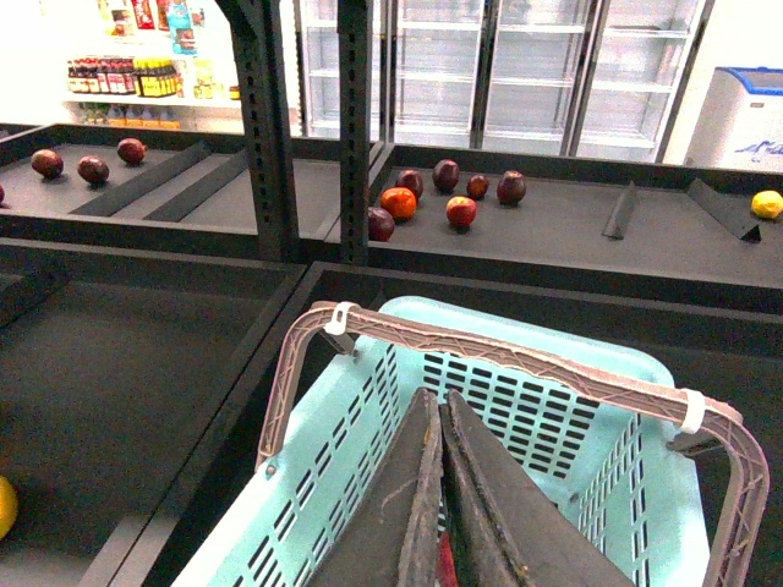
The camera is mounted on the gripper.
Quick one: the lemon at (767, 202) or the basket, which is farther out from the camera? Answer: the lemon
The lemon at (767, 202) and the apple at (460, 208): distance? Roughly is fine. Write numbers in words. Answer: eight hundred forty-seven millimetres
